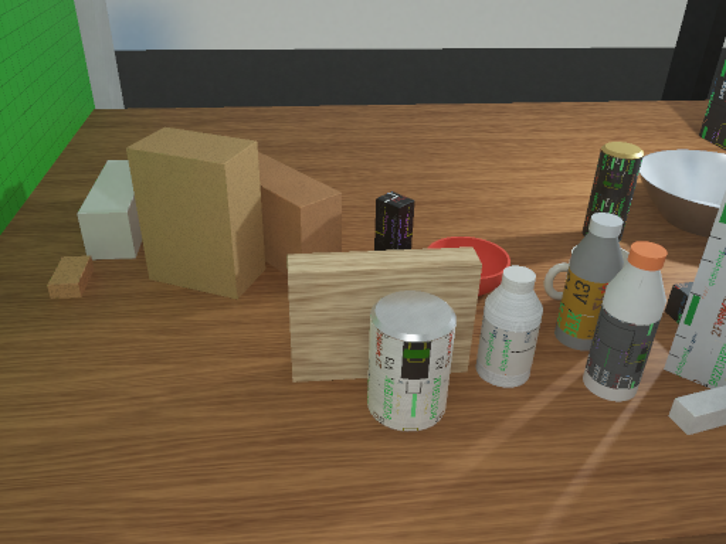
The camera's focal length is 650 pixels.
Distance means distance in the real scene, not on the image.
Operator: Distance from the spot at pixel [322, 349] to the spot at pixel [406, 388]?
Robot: 10.4 cm
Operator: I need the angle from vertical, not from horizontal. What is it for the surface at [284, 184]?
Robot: 90 degrees
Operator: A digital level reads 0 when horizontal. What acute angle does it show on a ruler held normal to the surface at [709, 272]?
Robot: 0 degrees
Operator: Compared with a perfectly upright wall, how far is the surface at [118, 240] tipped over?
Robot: 0 degrees
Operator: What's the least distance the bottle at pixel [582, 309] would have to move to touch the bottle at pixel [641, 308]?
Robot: 2.6 cm
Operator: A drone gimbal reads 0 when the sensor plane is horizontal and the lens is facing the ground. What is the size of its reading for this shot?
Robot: 58 degrees
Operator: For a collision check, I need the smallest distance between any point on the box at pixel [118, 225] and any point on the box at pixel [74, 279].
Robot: 2.3 cm
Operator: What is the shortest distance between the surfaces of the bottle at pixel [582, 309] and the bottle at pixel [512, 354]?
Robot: 5.8 cm
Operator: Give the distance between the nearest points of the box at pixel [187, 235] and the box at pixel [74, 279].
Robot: 7.2 cm
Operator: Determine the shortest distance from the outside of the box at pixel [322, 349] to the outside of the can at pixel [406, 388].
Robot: 0.6 cm
